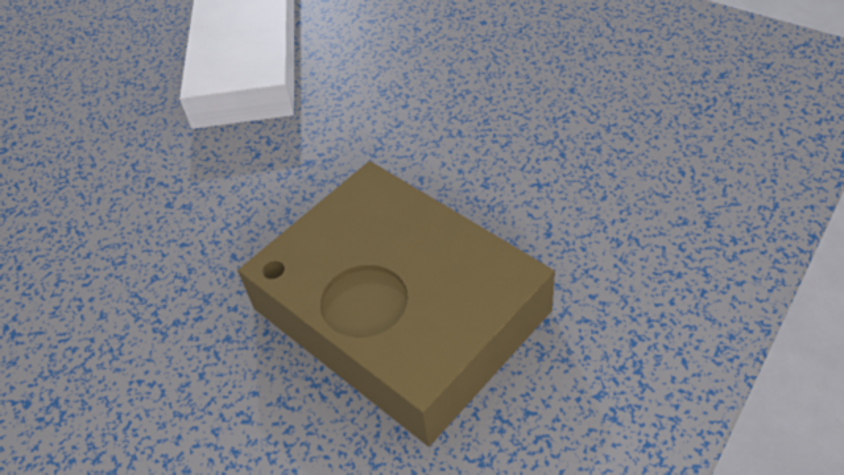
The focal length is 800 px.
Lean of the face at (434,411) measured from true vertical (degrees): 1
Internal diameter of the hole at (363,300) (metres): 0.053
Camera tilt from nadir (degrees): 40
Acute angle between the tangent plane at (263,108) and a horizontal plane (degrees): 90
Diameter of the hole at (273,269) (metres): 0.014
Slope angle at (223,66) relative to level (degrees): 0
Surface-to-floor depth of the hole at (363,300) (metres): 0.005
